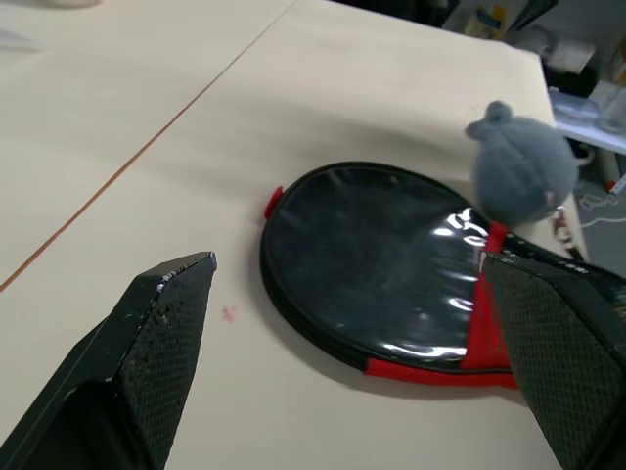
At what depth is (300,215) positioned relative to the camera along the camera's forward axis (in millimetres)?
281

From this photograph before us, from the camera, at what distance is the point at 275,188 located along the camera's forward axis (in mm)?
315

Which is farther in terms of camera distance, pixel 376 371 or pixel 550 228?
pixel 550 228

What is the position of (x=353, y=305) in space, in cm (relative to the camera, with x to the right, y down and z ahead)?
(2.5, 4.3, 23.8)

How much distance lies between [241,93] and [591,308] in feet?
1.29

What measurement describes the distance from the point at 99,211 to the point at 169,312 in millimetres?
236

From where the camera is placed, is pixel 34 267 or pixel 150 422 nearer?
pixel 150 422

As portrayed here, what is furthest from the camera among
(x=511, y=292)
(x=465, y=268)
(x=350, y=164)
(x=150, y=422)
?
(x=350, y=164)

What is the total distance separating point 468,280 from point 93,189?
10.98 inches

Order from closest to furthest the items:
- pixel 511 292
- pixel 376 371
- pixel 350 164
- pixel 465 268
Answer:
pixel 511 292, pixel 376 371, pixel 465 268, pixel 350 164

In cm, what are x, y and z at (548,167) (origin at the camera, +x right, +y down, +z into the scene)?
(18.3, -5.3, 29.7)

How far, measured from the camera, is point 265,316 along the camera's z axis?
0.789ft

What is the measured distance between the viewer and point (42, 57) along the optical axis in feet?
1.31

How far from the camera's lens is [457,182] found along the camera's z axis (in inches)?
14.12

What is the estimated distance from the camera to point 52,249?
247 mm

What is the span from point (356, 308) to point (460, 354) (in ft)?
0.22

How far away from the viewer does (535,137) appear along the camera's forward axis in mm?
303

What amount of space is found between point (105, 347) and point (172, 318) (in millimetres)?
15

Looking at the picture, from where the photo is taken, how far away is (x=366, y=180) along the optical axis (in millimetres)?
316

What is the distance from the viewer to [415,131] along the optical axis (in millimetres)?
400

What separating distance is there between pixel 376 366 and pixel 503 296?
0.14 metres

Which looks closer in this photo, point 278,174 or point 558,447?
point 558,447

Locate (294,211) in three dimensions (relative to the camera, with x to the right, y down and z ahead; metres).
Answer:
(-0.013, -0.018, 0.282)
